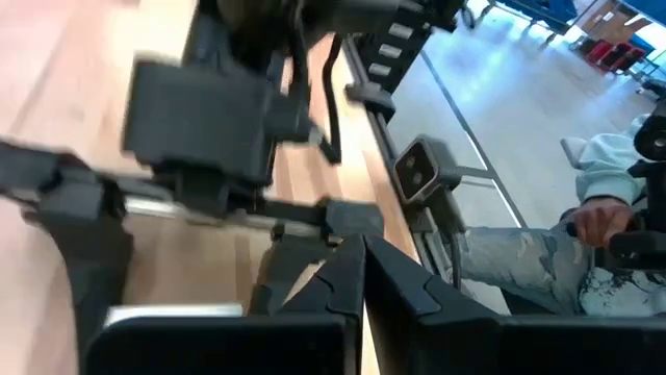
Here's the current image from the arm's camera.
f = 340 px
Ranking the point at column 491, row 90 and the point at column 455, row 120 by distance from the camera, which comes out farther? The point at column 491, row 90
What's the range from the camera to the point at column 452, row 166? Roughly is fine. 1 foot
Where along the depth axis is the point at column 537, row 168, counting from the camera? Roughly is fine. 8 feet
